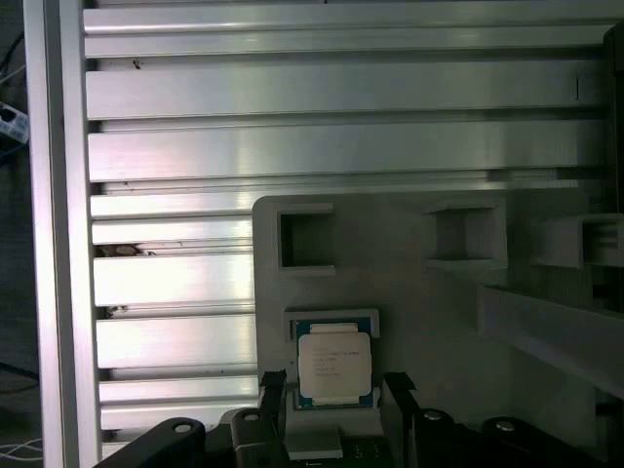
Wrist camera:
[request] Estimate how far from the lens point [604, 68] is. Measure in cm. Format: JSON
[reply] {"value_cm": 25.0}
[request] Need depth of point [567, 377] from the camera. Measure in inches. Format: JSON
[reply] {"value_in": 9.8}
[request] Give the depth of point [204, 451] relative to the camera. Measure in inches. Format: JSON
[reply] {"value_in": 3.7}
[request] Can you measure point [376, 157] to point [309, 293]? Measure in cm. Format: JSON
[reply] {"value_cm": 9.8}
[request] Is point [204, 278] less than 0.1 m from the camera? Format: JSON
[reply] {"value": false}
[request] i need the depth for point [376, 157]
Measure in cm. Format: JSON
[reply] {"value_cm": 24.9}
